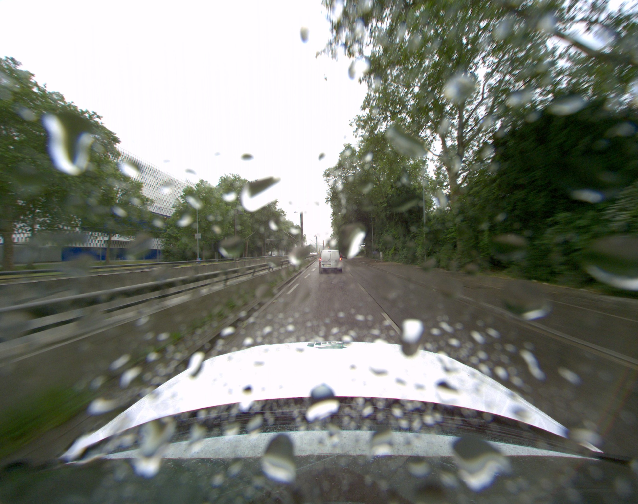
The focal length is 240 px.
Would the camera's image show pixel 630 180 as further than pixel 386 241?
No

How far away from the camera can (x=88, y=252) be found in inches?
2018

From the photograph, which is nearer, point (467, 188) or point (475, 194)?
point (475, 194)

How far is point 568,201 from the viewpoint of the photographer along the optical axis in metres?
10.1

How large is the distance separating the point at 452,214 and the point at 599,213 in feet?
31.8

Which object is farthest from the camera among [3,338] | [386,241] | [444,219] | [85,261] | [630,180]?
[85,261]

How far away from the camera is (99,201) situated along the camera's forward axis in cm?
3105

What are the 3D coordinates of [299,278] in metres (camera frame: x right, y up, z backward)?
(-1.12, -1.57, -14.23)

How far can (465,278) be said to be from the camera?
11.9 metres

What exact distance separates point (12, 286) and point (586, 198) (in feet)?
63.8

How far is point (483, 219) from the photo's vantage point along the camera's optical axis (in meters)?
13.9

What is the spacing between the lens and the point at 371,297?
8.08 metres

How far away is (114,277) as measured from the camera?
38.9 feet

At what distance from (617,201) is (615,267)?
193 centimetres

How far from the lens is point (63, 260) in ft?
152

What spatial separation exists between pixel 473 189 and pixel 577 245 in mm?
7879

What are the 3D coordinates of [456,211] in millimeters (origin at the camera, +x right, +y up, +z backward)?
(9735, 2831, -16669)

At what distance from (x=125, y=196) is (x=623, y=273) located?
5443cm

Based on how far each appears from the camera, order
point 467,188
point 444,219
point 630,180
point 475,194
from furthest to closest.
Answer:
point 444,219
point 467,188
point 475,194
point 630,180

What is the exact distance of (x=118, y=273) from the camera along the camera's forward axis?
476 inches

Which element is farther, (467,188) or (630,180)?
(467,188)

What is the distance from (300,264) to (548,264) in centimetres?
1671

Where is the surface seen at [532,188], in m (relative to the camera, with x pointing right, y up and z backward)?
(8.54, 2.48, -9.36)
